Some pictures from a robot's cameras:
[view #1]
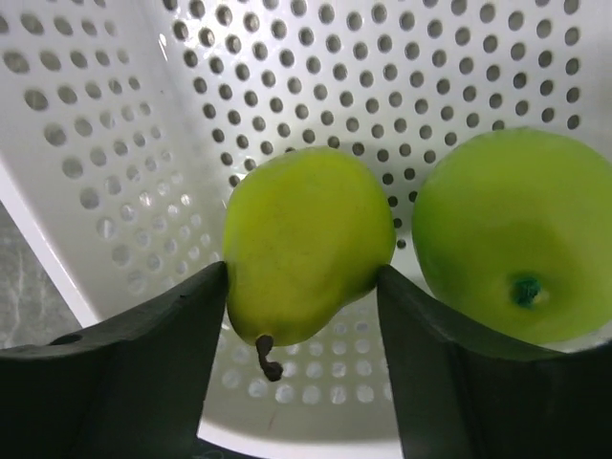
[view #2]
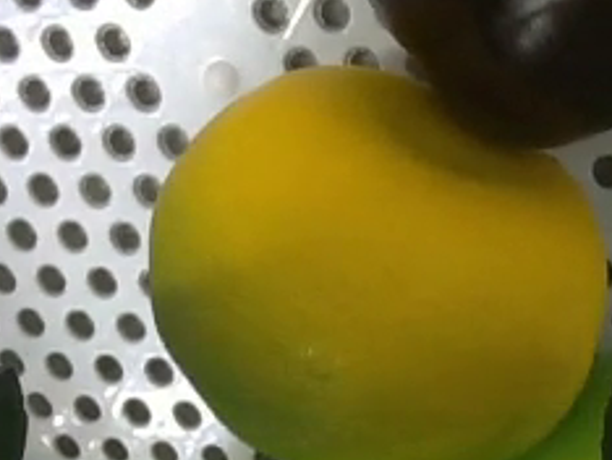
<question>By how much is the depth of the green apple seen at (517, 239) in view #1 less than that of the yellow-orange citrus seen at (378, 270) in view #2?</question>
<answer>26 mm</answer>
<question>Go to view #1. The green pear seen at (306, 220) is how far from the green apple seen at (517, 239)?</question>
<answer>67 mm</answer>
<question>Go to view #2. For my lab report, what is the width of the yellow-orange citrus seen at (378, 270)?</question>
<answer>72 mm</answer>
